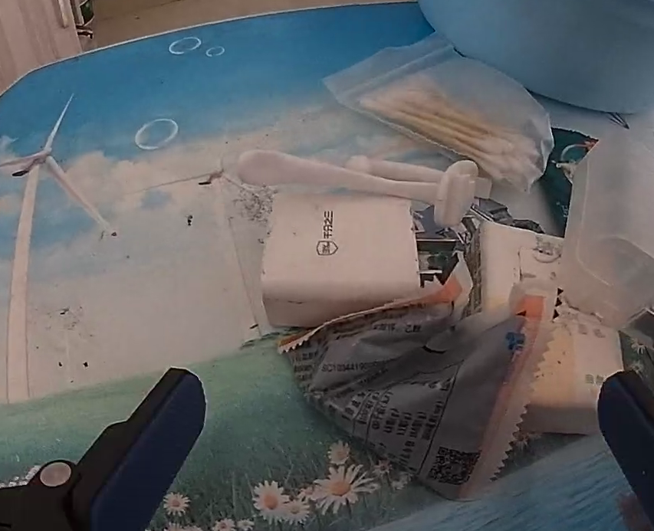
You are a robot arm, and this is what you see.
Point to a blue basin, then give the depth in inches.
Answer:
(550, 31), 7 inches
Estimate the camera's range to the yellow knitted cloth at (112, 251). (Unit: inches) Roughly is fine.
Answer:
Not in frame.
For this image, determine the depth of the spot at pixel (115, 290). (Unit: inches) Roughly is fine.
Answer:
6 inches.
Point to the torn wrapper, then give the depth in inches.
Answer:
(419, 384), 4 inches
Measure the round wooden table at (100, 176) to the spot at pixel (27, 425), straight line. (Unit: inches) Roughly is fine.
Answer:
Not in view.
